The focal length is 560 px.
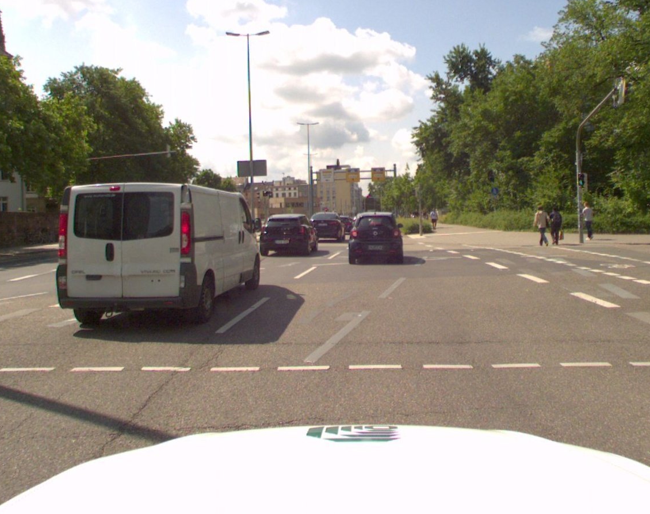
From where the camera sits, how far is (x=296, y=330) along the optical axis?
24.1 ft

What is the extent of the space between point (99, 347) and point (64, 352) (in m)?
0.37

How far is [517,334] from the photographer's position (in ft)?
22.9

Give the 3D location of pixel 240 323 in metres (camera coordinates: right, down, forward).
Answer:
(-1.15, 0.89, 7.86)

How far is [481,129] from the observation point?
39.2m

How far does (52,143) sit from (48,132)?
165cm

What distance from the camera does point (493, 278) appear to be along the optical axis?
40.1 ft

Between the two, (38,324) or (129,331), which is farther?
(38,324)

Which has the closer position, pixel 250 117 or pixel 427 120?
pixel 250 117

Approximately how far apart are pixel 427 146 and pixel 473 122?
18.7 metres

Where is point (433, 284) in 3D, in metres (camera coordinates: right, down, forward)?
(2.25, 0.53, 11.48)

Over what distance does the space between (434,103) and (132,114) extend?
107 ft

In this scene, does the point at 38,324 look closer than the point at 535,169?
Yes

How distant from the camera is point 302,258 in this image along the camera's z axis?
18.9m

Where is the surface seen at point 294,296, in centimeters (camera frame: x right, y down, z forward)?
(-53, 69, 1018)

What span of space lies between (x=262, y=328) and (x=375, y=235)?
912cm

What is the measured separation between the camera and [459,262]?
15.7 meters

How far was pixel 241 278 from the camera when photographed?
10.0m

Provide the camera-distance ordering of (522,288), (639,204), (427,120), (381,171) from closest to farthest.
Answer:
(522,288)
(639,204)
(427,120)
(381,171)

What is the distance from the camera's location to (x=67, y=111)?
32.6m

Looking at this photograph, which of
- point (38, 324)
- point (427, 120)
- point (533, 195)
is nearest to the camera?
point (38, 324)

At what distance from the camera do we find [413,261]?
1689 cm

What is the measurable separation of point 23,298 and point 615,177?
106 feet
